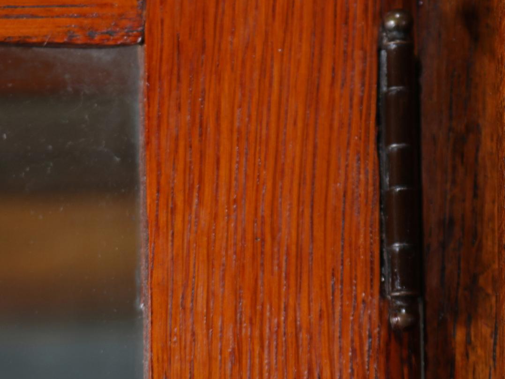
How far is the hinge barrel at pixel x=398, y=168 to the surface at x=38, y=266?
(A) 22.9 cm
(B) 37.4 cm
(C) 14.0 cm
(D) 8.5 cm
D
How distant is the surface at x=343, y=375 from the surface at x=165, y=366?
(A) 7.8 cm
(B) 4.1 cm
B
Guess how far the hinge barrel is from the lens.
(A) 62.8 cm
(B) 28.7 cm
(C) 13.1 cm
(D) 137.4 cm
B
